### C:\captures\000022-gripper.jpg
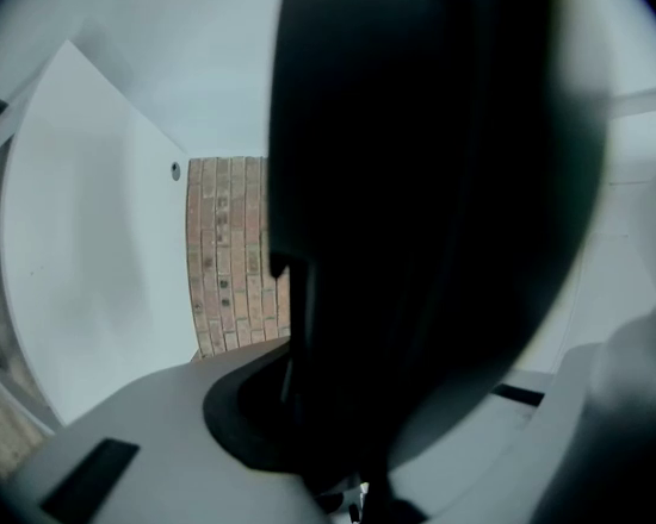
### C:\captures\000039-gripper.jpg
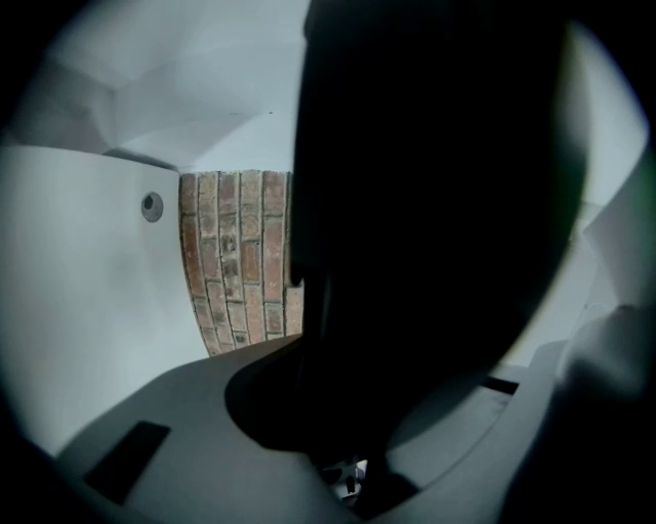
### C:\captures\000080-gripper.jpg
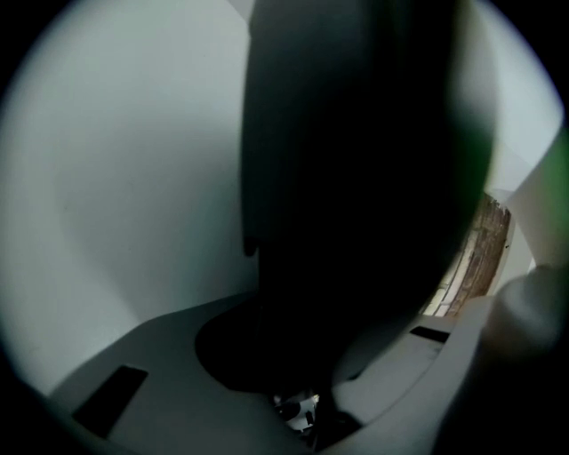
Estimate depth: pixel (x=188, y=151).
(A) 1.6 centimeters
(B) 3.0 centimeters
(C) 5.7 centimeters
(C)
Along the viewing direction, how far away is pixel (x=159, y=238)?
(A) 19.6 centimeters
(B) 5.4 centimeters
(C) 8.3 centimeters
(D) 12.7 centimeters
(B)
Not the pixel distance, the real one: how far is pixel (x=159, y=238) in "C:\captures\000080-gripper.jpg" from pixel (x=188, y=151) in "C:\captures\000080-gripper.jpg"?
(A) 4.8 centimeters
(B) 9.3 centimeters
(A)
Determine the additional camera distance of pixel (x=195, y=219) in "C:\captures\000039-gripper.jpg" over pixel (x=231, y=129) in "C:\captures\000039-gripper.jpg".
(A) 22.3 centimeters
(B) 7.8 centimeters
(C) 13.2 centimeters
(B)
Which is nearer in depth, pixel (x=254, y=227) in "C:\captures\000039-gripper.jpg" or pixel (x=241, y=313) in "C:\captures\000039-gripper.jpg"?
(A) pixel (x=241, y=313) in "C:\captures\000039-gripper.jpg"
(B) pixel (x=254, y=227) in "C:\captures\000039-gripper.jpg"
(B)
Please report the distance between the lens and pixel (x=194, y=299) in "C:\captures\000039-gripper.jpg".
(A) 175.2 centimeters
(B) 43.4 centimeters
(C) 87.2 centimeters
(B)
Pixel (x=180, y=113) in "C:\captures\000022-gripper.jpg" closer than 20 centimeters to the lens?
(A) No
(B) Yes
(A)
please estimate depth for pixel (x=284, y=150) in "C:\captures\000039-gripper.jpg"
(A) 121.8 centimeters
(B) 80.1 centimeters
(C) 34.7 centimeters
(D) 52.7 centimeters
(C)
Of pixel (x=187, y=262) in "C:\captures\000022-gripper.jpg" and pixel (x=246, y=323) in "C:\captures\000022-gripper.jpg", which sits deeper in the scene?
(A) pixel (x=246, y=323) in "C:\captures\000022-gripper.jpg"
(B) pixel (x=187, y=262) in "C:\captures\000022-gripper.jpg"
(A)
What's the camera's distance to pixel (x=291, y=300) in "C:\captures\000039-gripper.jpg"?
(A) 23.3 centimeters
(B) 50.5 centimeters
(B)
